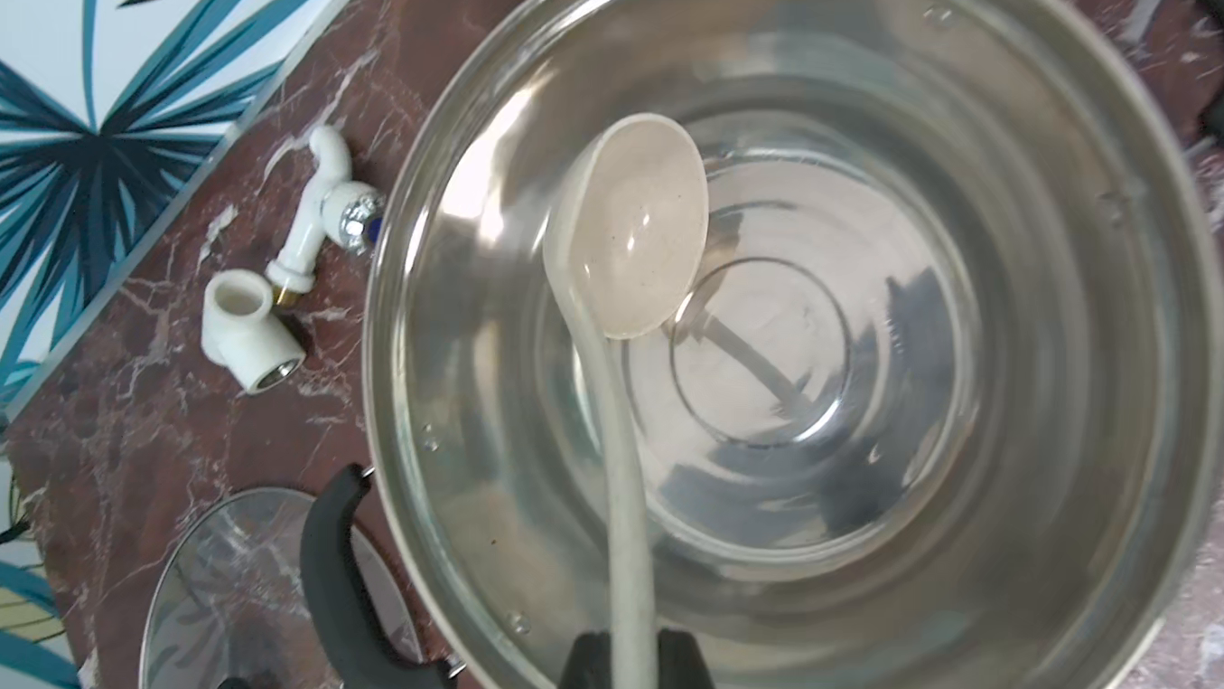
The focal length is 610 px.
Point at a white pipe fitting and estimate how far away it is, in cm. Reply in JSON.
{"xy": [244, 338], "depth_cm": 36.2}
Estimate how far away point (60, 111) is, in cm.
39.0
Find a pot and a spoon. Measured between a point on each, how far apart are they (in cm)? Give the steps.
Pot: pixel (930, 383), depth: about 26.8 cm
Spoon: pixel (623, 243), depth: about 26.0 cm
Gap in the image plane: about 14.7 cm
Depth gap = 26.8 - 26.0 = 0.8 cm
Total distance = sqrt(gap in the image plane^2 + depth gap^2) = sqrt(14.7^2 + 0.8^2) = 14.7 cm
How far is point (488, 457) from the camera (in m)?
0.252
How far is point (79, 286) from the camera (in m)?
0.491
